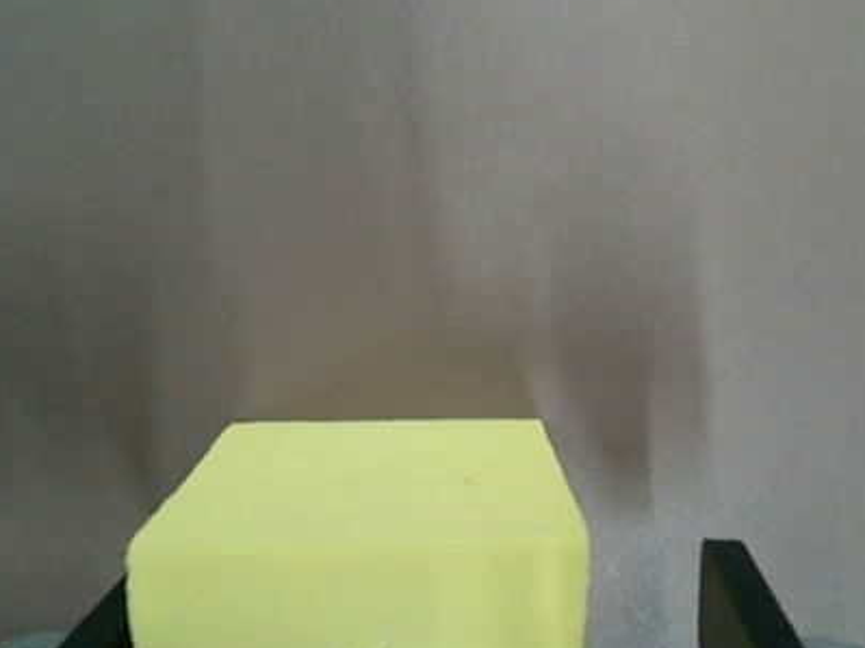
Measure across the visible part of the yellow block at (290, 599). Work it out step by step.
Actual size ~ 5.8 cm
Endpoints: (128, 599), (586, 599)
Apparent size = 586 - 128 = 458 px
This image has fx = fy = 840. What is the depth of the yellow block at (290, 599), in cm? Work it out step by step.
Depth = focal length * actual size / apparent size = 840 * 5.8 / 458 = 10.6 cm
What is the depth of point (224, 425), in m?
0.17
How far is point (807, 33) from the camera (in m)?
0.17
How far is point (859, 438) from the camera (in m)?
0.18
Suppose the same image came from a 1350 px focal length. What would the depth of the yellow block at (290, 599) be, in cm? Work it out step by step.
Depth = focal length * actual size / apparent size = 1350 * 5.8 / 458 = 17.1 cm
